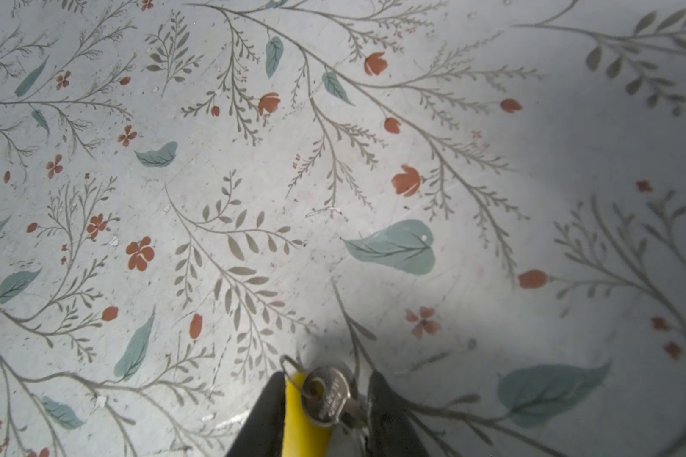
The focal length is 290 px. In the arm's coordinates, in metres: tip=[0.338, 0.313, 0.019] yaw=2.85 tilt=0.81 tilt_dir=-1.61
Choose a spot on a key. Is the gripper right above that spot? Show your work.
Key: at (327, 400)
Going straight down, the gripper lands at: (328, 384)
Gap right in the picture ≈ 0.000 m
Gap up in the picture ≈ -0.005 m
Picture right, in the arm's axes = (cos(yaw), sin(yaw)) = (cos(2.85), sin(2.85)) = (-0.958, 0.287)
Picture up, in the arm's axes = (-sin(yaw), cos(yaw)) = (-0.287, -0.958)
Move = gap right × picture right + gap up × picture up = 0.000 × (-0.958, 0.287) + (-0.005) × (-0.287, -0.958) = (0.001, 0.005) m
Target = tip + move = (0.338, 0.313) + (0.001, 0.005) = (0.339, 0.318) m
Length of the move = √(0.001² + 0.005²) = 0.005 m
Lined up (within 0.02 m)? 0.005 < 0.02, so yes
